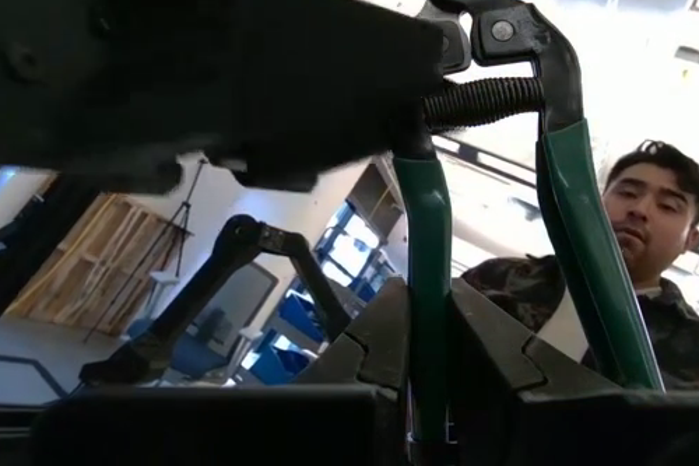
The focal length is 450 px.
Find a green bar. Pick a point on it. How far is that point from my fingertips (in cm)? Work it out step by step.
Where the fingertips would meet: at (422, 297), depth ≈ 11.0 cm
Green bar: at (610, 316), depth ≈ 9.1 cm
Ahead = object depth - fingertip depth = 9.1 - 11.0 = -1.9 cm
Right of the fingertips ≈ 3.7 cm
Down from the fingertips ≈ 0.1 cm
Total distance = √(ahead² + right² + down²) = √((-1.9)² + 3.7² + 0.1²) = 4.2 cm
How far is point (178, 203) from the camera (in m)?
3.609
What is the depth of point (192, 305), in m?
0.729
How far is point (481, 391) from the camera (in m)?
0.069
